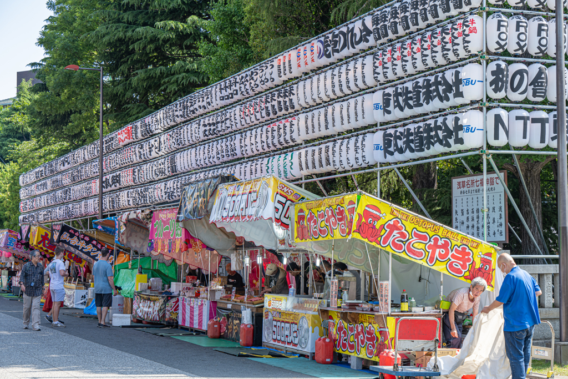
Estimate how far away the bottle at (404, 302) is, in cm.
1053.1
